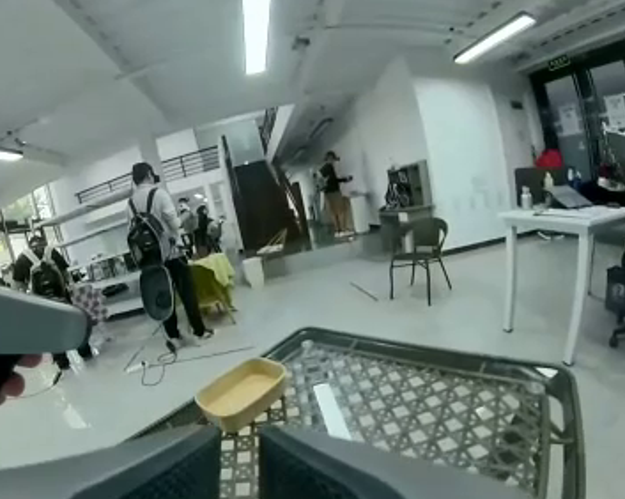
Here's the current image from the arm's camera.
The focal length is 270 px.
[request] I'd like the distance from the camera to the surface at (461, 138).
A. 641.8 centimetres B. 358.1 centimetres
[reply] B. 358.1 centimetres
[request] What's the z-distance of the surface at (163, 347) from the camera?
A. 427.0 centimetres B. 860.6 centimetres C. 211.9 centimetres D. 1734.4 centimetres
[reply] C. 211.9 centimetres
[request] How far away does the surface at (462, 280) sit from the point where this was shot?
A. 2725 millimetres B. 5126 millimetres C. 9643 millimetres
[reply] A. 2725 millimetres
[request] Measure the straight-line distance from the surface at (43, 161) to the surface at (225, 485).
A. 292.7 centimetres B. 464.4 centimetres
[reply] B. 464.4 centimetres
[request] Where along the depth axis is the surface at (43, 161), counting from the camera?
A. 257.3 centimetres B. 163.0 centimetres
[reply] A. 257.3 centimetres
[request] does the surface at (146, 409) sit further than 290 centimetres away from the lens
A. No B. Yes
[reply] A. No
